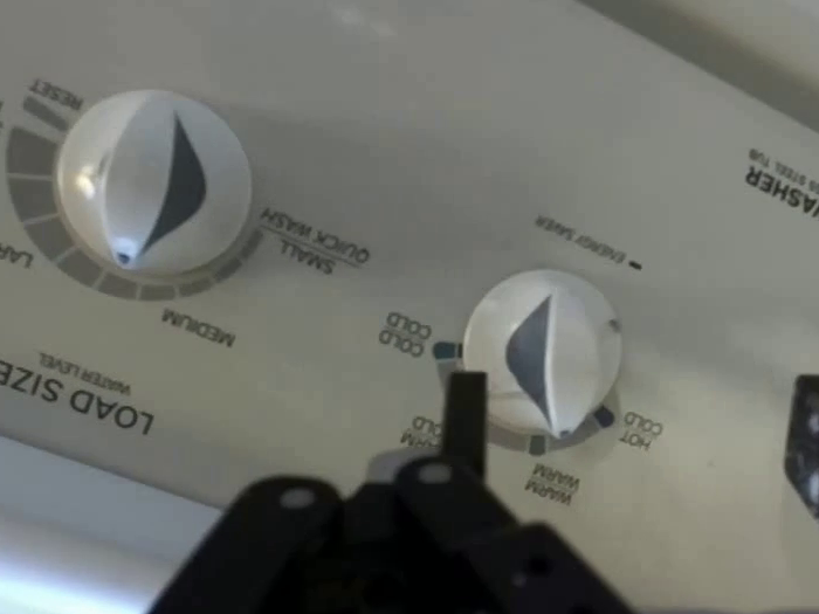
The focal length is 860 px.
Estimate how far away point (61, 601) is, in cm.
18.8
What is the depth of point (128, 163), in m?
0.165
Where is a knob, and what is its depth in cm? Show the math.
Position in the image: (152, 163)
Edge pixels: (59, 183), (250, 183)
Apparent size = 250 - 59 = 191 px
Actual size ≈ 3.9 cm
Distance from the camera = focal length · actual size / apparent size = 860 · 3.9 / 191 = 17.6 cm
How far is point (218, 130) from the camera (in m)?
0.187
